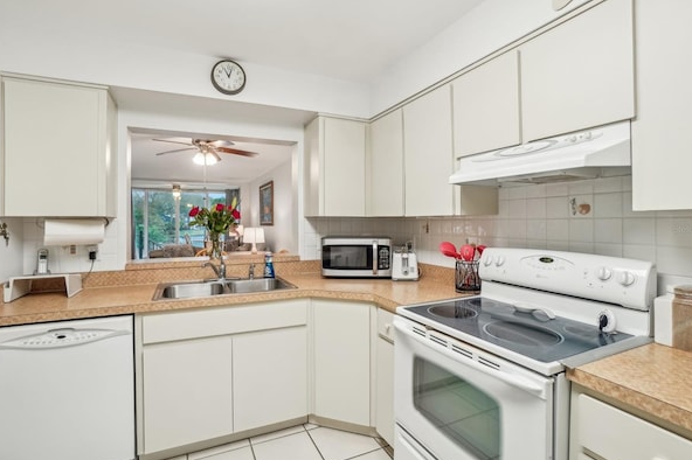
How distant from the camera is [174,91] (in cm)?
206

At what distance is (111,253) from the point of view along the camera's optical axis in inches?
87.2

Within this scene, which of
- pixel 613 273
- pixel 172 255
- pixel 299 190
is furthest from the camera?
pixel 172 255

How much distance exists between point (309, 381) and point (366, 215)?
1.19 meters

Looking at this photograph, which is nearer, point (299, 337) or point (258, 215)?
point (299, 337)

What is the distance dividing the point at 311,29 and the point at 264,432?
2288 millimetres

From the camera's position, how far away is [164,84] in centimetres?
203

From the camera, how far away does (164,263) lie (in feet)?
7.72

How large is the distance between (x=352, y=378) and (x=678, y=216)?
5.36 feet

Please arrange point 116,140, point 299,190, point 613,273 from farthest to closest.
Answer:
1. point 299,190
2. point 116,140
3. point 613,273

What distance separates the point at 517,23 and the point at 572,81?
1.31ft

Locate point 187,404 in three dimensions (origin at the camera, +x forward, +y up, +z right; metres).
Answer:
(1.81, -0.91, -0.83)

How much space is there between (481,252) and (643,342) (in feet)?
2.80

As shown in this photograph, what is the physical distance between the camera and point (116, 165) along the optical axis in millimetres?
2185

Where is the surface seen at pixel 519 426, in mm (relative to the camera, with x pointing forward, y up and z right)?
(1040, -582, 512)

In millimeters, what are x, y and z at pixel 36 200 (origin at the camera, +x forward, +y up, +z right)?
(1766, 153, -1586)

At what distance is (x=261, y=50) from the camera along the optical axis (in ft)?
6.90

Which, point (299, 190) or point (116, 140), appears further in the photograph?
point (299, 190)

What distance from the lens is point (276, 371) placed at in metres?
2.00

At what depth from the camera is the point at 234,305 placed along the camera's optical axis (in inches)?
74.4

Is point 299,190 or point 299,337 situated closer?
point 299,337

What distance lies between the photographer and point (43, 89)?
178 centimetres

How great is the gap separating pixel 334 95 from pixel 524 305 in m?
1.82
